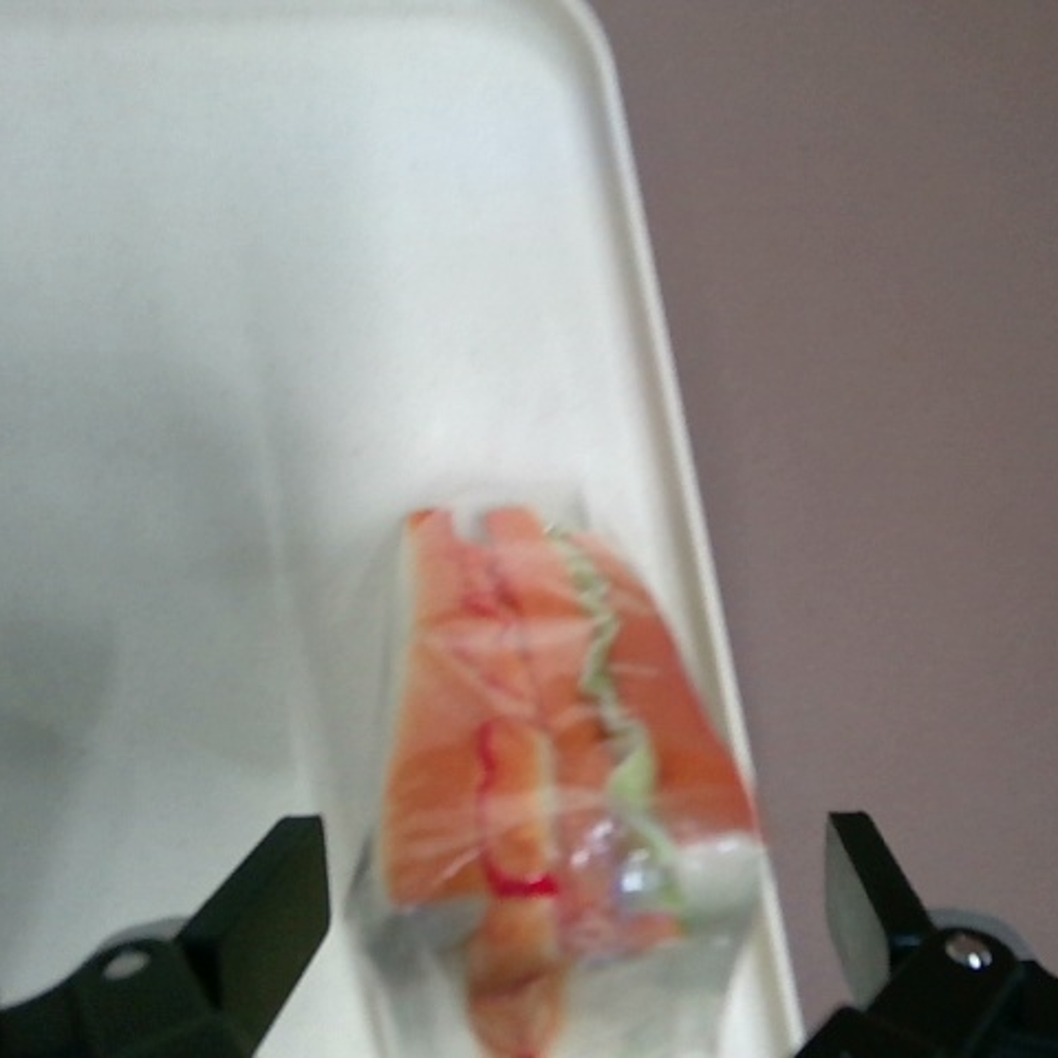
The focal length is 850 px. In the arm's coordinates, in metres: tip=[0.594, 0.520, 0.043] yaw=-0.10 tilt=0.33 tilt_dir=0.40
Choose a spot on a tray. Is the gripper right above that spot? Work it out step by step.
Tray: at (287, 274)
Spot straight below the gripper: (584, 821)
Offset right in the picture ≈ -0.056 m
Offset up in the picture ≈ 0.113 m
Picture right, in the arm's axes = (cos(yaw), sin(yaw)) = (cos(-0.10), sin(-0.10)) = (0.995, -0.100)
Picture up, in the arm's axes = (-sin(yaw), cos(yaw)) = (0.100, 0.995)
Move = offset right × picture right + offset up × picture up = -0.056 × (0.995, -0.100) + 0.113 × (0.100, 0.995) = (-0.044, 0.118) m
Target = tip + move = (0.594, 0.520) + (-0.044, 0.118) = (0.550, 0.638) m
Length of the move = √((-0.044)² + 0.118²) = 0.126 m
Lined up (within 0.02 m)? 0.126 ≥ 0.02, so no
